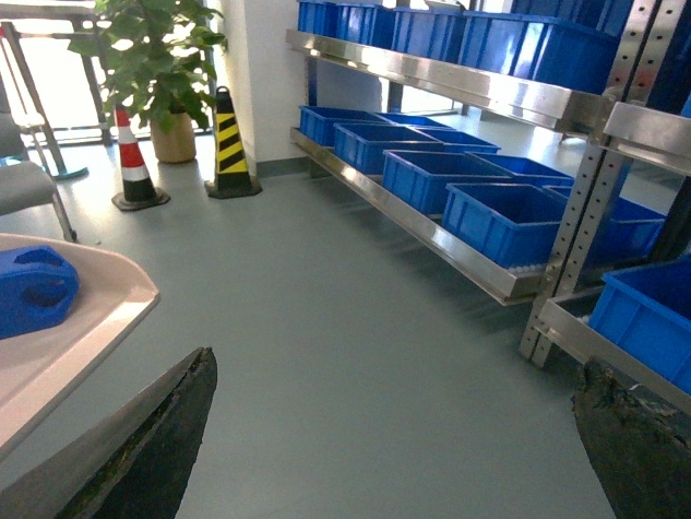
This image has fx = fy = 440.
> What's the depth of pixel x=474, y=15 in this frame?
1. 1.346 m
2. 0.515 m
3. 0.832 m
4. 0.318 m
1
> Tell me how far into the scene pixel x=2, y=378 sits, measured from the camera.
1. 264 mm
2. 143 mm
1
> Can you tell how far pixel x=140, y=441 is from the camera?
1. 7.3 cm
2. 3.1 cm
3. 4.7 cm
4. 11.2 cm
1
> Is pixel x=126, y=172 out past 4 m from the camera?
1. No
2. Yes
1
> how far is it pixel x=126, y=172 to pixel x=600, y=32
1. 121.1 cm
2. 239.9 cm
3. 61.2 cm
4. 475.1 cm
2
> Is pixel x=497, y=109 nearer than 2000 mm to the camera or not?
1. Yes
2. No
1
